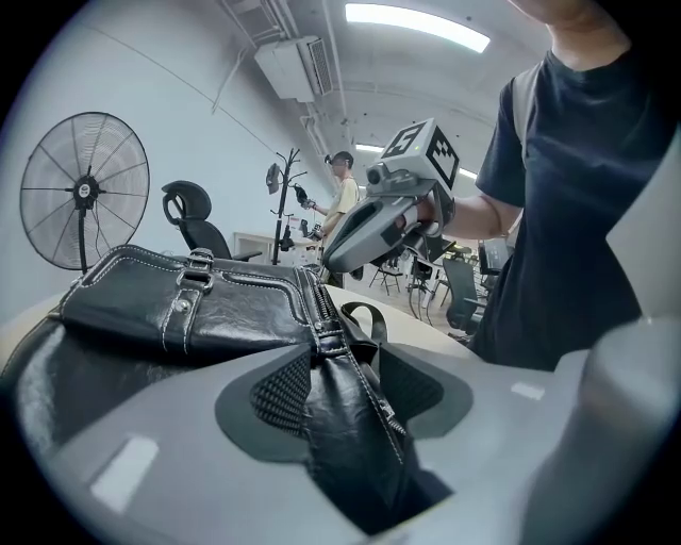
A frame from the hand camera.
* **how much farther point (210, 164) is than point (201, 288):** 1.1 metres.
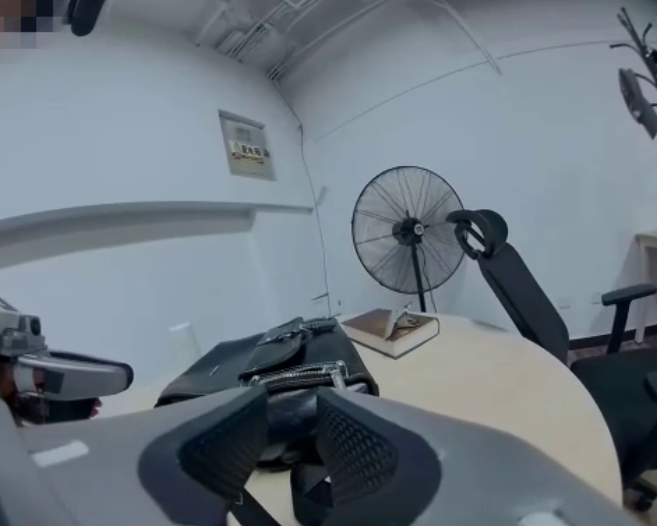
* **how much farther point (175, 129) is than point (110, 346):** 0.3 metres.
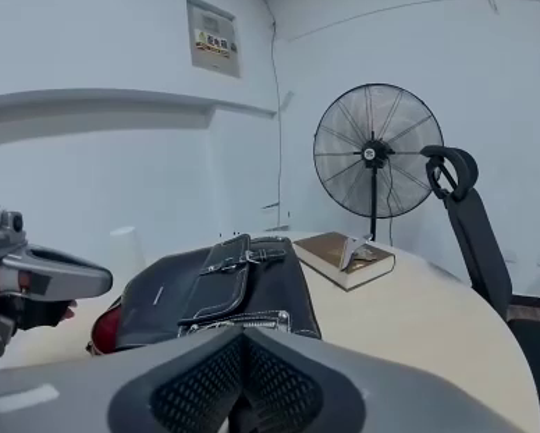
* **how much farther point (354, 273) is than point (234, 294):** 0.2 metres.
